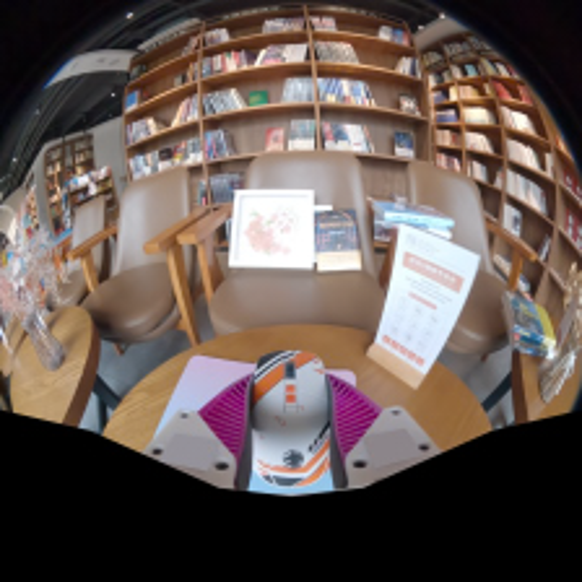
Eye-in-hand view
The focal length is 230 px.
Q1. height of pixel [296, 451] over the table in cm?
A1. It's 13.6 cm up.

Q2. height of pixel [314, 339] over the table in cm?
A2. Its height is 0.0 cm.

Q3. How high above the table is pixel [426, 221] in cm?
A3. Its height is 13.4 cm.

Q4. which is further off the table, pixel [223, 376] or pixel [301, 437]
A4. Pixel [301, 437] is higher.

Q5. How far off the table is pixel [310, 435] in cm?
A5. It's 14.5 cm up.

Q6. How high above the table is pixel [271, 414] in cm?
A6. Its height is 15.6 cm.

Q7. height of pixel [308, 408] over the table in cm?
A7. Its height is 15.7 cm.

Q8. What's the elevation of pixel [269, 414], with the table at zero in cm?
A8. Its height is 15.6 cm.

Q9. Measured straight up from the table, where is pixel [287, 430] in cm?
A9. Its height is 14.9 cm.

